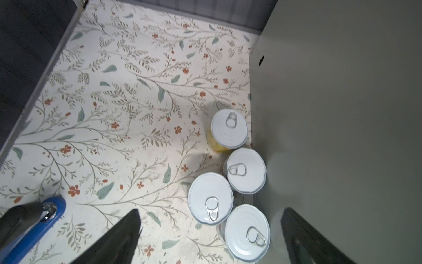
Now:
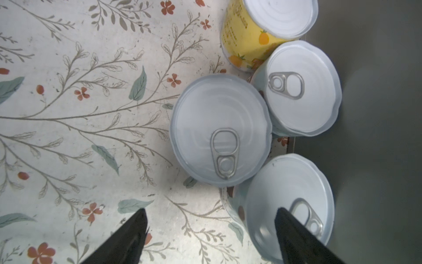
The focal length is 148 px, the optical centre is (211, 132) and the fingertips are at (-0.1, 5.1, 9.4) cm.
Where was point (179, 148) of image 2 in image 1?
[192, 210]
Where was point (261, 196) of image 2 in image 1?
[231, 228]
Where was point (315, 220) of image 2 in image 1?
[261, 237]
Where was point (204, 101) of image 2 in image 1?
[202, 185]
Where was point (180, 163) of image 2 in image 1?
[193, 216]
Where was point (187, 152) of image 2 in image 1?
[195, 210]
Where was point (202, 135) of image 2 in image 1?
[202, 201]
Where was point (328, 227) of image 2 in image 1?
[268, 240]
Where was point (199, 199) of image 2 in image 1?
[205, 235]
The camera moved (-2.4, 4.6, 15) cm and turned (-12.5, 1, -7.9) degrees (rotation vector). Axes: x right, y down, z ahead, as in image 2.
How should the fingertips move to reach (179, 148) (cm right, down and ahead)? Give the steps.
Same point in image 1: (192, 210)
Lens distortion: small, but non-square pixels can throw off triangulation
Depth by eye: about 9.8 cm
Right of the camera = (x - centre x) * depth / focal length = (179 - 211) * 9.8 / 148 = -2.1 cm
Down from the camera = (y - centre y) * depth / focal length = (148 - 132) * 9.8 / 148 = 1.1 cm
Offset = (right, down, depth) - fingertips = (-2.1, 1.1, 9.8) - (-0.1, 5.1, 9.4) = (-2.0, -4.0, 0.4) cm
Is that point where the fingertips would close? no
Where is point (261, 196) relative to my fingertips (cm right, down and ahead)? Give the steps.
Same point in image 1: (231, 228)
Lens distortion: small
Corrected for the turn = (231, 228) rotated by (12.5, -1, 7.9) degrees = (217, 189)
Shift in x = 217 - 261 = -44 px
Pixels from centre = 217 - 211 = 6 px
Depth = (focal length * move right - pixels from centre * move ahead) / shift = (148 * (-2.4) - 6 * 15) / (-44) = (-355.2 - 90) / (-44) = -445.2 / (-44) = 10.1 cm
Right of the camera: about 3.5 cm
Down from the camera: about 4.1 cm
Offset = (right, down, depth) - fingertips = (3.5, 4.1, 10.1) - (-0.1, 5.1, 9.4) = (3.6, -1.0, 0.7) cm
Is that point where the fingertips would close? maybe
